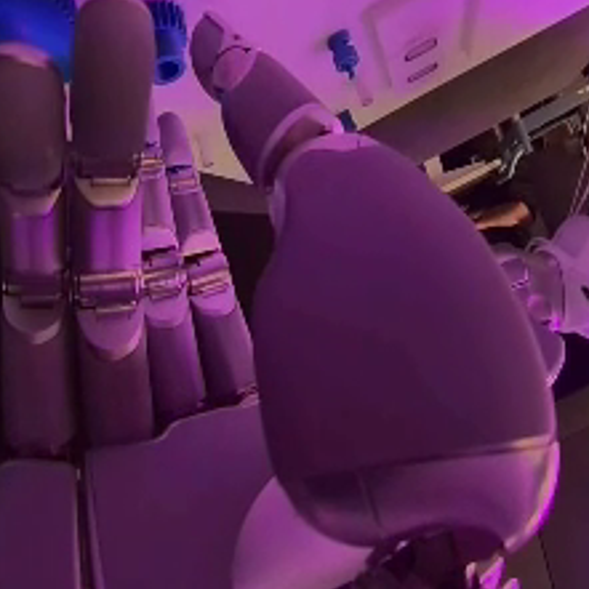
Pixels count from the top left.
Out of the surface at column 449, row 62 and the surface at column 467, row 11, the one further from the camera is the surface at column 449, row 62.
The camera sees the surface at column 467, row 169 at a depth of 149 cm.
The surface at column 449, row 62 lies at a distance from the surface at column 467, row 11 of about 6 cm.
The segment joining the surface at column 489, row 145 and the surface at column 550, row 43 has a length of 133 cm.
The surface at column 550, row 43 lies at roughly 29 cm from the camera.
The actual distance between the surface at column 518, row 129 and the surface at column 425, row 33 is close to 132 cm.
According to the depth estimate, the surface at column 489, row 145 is 144 cm from the camera.
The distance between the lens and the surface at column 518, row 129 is 117 cm.
